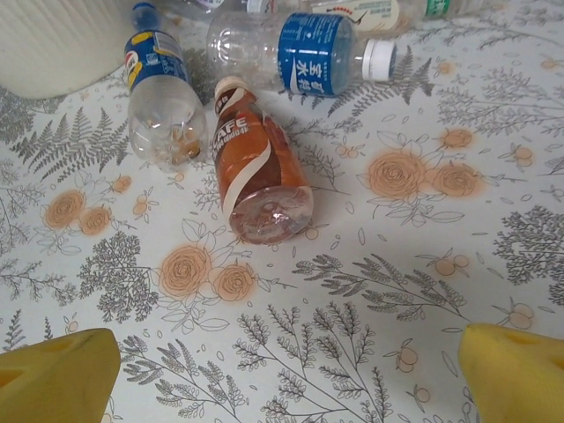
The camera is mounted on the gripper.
### Please report the distance between the fingertips and the blue-labelled bottle at (300, 53). No need to be exact.
The gap between the jaw tips and the blue-labelled bottle at (300, 53) is about 24 cm.

### What's the sideways correction so the jaws line up with the brown bottle at (265, 191)? No need to be exact.
The off-center distance of the brown bottle at (265, 191) from the gripper centerline is 1 cm left.

### how far till the fingertips are even with the brown bottle at (265, 191)
No need to be exact.
Moving straight along its axis, the tool tip reaches the level of the brown bottle at (265, 191) after 12 cm.

